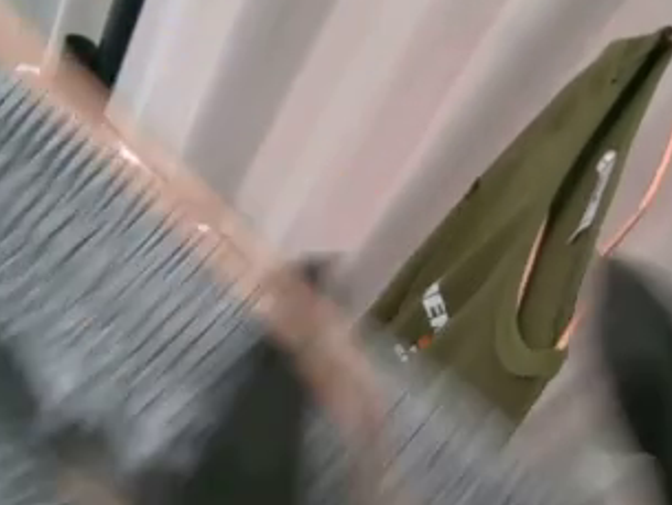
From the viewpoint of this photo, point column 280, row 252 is 151.9 centimeters away.
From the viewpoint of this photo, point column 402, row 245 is 130.6 centimeters away.
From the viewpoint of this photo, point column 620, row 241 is 106.1 centimeters away.
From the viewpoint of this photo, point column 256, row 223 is 156.7 centimeters away.
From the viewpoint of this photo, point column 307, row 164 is 143.5 centimeters away.
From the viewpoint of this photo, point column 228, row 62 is 135.7 centimeters away.
